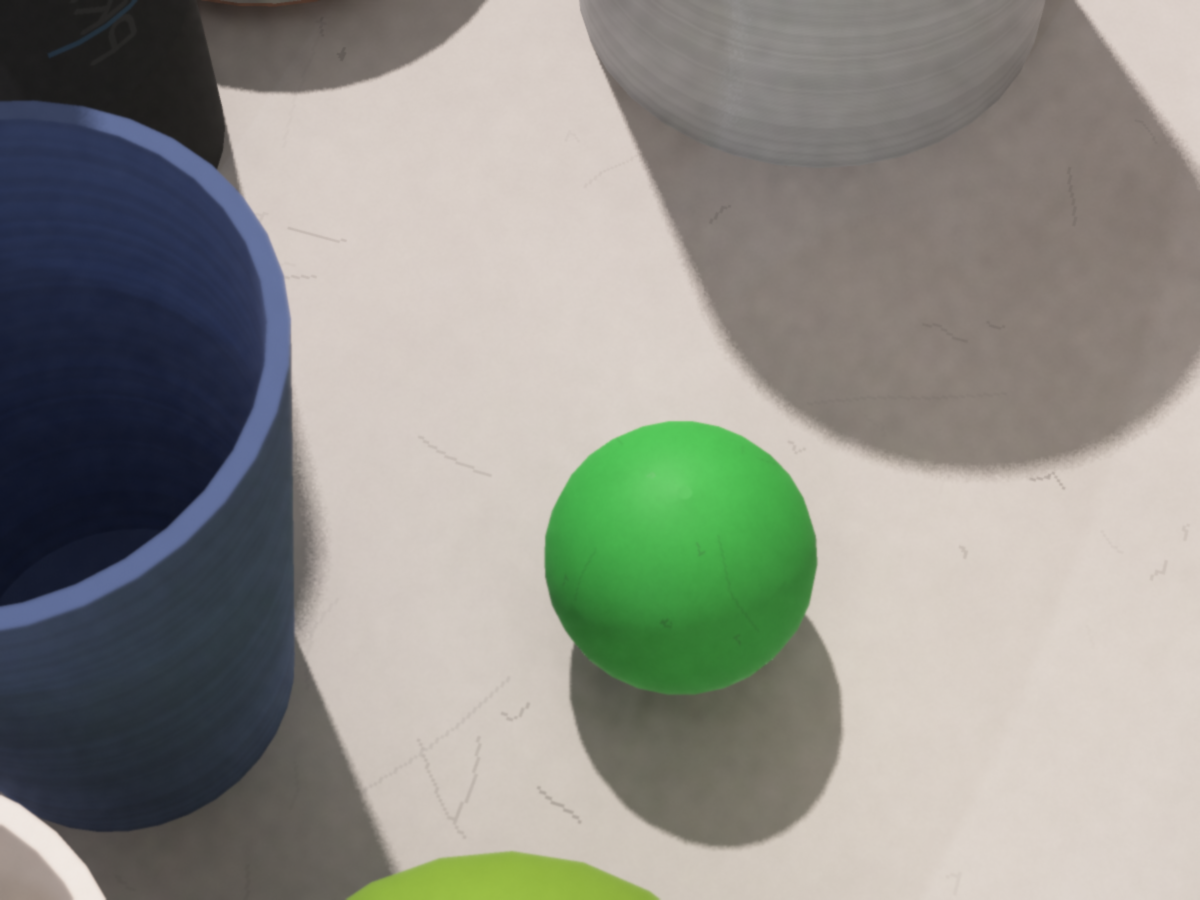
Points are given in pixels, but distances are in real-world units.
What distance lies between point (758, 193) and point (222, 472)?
16.8 centimetres

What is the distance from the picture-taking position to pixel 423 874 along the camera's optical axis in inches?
11.08

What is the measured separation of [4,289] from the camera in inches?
12.36

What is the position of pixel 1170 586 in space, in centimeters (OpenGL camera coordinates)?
(9.5, -2.3, -36.4)

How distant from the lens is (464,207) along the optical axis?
40.2cm

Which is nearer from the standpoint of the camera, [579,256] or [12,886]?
[12,886]

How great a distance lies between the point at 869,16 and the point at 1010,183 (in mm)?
52

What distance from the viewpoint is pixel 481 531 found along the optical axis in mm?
369

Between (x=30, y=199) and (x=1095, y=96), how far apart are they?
8.24 inches

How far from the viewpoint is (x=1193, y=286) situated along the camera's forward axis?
0.394m

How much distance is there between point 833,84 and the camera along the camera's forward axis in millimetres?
385

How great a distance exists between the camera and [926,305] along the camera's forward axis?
15.42 inches

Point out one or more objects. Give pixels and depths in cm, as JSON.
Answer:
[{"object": "ball", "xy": [680, 557], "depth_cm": 32.2}]

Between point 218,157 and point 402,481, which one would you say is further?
point 218,157

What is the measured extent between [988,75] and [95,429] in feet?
0.572

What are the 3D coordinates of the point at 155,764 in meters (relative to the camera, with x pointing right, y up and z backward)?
(-0.064, -0.045, -0.316)

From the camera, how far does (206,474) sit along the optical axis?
34.5cm

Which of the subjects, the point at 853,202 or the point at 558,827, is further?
the point at 853,202
